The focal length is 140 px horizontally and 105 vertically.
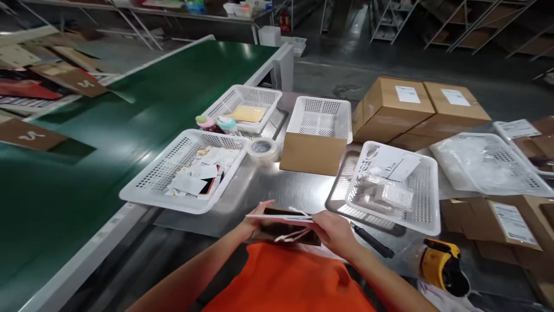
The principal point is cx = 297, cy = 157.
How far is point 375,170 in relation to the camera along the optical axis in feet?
2.059

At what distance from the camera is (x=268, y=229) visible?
0.501m

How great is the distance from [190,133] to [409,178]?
3.460ft

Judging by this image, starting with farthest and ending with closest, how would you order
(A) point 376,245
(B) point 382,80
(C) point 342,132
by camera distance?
(C) point 342,132 → (B) point 382,80 → (A) point 376,245

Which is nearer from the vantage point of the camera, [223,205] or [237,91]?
[223,205]

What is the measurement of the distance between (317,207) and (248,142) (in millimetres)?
455

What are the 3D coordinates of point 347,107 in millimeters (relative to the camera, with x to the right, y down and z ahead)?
(278, -369, 765)

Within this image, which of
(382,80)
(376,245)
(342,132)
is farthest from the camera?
(342,132)

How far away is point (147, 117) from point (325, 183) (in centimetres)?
101.2

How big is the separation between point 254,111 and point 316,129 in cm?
40.8

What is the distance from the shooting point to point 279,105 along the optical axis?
325.2 centimetres

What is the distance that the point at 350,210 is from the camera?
0.560 meters

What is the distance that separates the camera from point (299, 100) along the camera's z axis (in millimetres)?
791

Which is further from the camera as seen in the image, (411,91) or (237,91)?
(237,91)

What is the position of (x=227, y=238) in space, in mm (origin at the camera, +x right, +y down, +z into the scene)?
(-162, 249, 317)

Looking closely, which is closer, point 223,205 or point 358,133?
point 223,205

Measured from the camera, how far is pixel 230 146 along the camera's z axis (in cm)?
68.3

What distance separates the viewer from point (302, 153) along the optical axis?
62.3 centimetres

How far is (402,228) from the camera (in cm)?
53.4

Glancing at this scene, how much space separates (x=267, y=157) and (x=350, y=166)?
416mm

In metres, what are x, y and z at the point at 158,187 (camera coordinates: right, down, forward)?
(-0.561, 0.164, 0.555)

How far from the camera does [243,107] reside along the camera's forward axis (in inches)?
32.81

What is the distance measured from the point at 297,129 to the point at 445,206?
79.3cm
